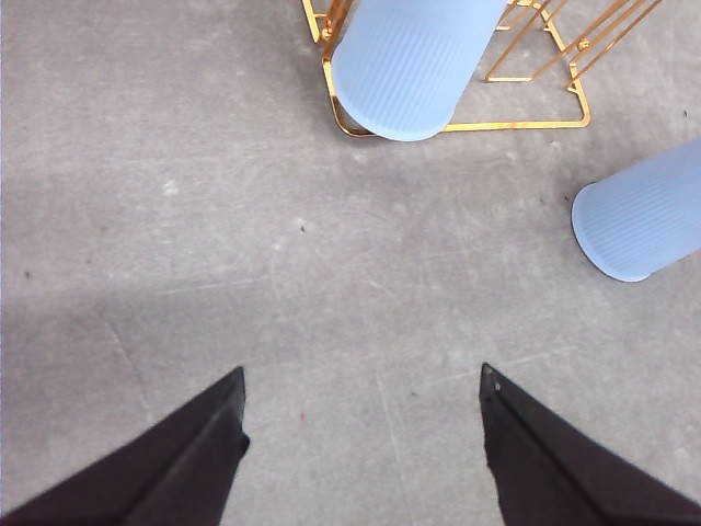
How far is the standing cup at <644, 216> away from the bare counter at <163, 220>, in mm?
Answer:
Around 309 millimetres.
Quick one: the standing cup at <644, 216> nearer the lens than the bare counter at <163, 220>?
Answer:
no
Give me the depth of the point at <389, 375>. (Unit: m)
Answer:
0.300 metres from the camera.
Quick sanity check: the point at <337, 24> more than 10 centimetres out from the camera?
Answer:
yes
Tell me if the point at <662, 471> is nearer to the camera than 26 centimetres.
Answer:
no
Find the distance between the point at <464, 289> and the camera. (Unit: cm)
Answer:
That's 33.7 centimetres.
